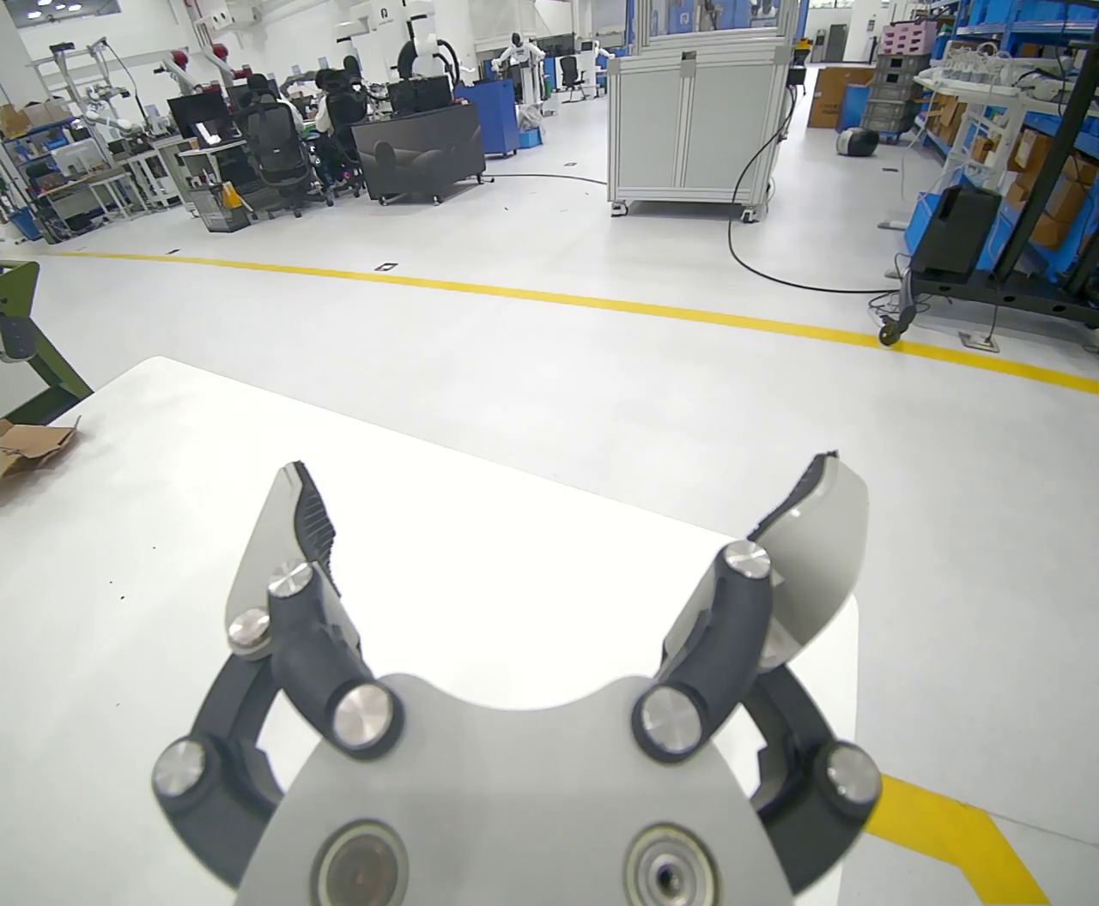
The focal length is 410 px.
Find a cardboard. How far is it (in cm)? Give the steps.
Position in the image: (834, 80)
Edges: (835, 126), (847, 66)
Apparent span = sqrt((847 - 835)^2 + (126 - 66)^2) = 61 px
Actual span: about 57.1 cm
Distance = focal length * actual span / apparent span = 410 * 57.1 / 61 = 383.8 cm
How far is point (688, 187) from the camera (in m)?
2.461
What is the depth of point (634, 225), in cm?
262.4
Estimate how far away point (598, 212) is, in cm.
284.3
